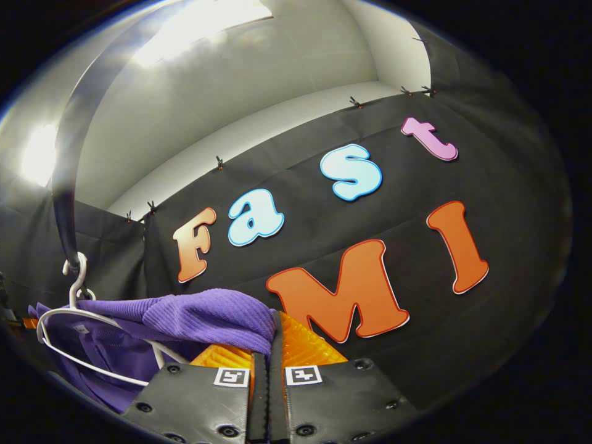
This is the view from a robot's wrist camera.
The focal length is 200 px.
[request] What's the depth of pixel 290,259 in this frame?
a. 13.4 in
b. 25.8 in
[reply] b
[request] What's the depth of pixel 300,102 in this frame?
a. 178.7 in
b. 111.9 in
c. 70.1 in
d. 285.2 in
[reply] c
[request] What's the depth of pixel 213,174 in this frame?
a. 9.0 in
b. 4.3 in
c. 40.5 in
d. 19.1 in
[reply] c
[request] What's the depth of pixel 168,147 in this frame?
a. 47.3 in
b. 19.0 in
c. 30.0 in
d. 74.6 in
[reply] d
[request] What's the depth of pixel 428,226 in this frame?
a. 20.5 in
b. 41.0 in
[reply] a
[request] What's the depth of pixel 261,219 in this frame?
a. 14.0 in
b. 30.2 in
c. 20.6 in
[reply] b
